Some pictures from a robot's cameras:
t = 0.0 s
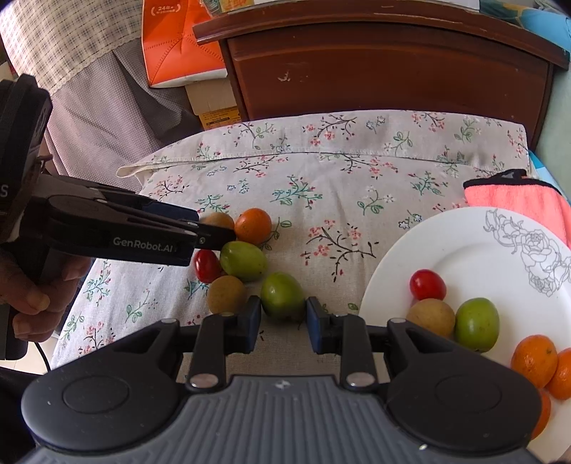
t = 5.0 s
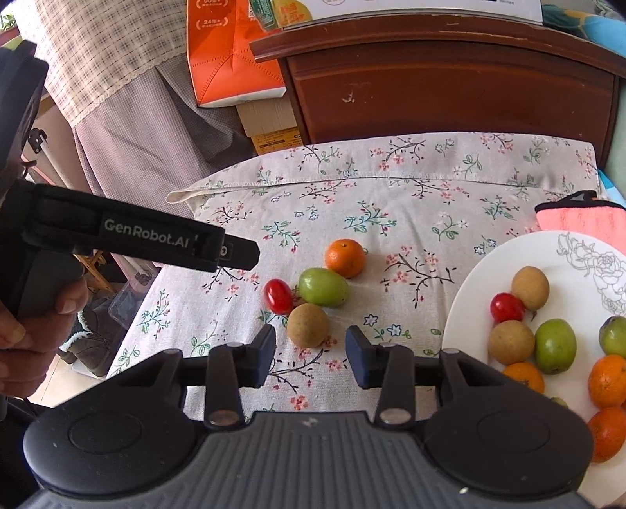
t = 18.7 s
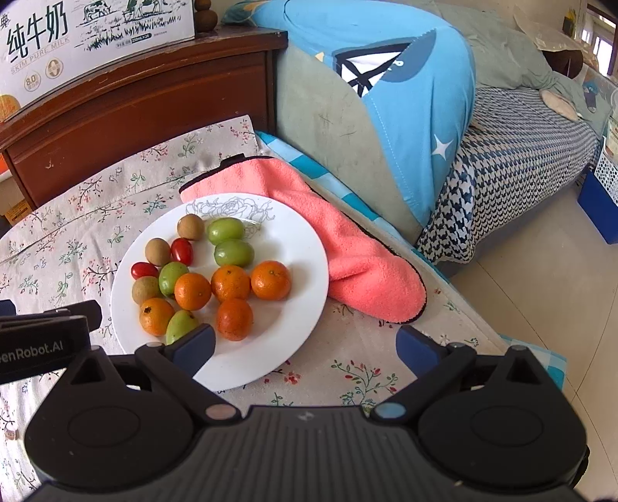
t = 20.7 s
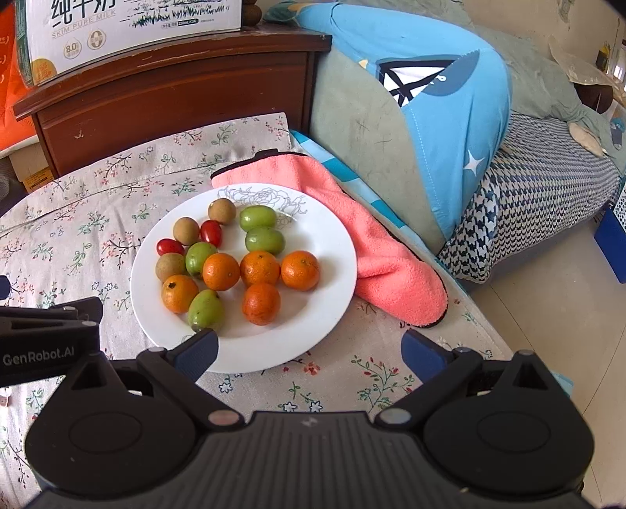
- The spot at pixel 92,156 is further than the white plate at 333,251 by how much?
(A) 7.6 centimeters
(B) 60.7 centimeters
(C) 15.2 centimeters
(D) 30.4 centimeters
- (A)
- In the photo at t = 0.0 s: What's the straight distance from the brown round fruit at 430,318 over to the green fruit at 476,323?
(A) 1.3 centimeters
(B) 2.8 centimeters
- (B)
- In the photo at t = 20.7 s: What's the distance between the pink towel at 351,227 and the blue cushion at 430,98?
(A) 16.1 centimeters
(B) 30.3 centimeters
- (A)
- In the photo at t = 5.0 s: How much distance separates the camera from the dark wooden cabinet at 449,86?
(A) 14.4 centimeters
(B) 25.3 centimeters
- (B)
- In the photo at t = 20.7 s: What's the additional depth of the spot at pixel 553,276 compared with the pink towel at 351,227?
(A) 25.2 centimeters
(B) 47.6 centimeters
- (B)
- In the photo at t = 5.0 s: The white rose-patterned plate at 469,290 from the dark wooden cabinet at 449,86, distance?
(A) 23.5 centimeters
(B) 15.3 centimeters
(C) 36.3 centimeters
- (A)
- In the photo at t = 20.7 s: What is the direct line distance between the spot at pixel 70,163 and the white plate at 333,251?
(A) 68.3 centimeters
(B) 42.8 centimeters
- (B)
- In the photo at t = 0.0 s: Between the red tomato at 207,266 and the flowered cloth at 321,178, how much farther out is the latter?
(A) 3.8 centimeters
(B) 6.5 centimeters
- (B)
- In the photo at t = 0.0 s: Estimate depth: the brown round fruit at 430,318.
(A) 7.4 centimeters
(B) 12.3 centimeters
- (B)
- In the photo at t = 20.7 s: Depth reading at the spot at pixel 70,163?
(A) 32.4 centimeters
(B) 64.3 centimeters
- (A)
